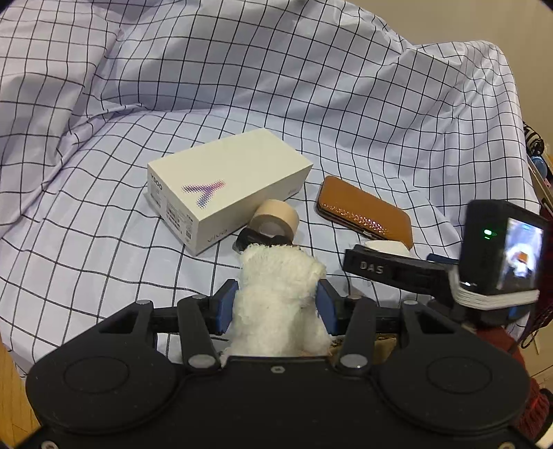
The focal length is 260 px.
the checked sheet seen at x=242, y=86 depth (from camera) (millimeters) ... 414
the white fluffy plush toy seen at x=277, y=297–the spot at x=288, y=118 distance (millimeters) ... 402
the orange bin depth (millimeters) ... Not in this picture
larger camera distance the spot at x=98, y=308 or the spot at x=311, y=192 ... spot at x=311, y=192
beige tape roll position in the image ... x=275, y=221
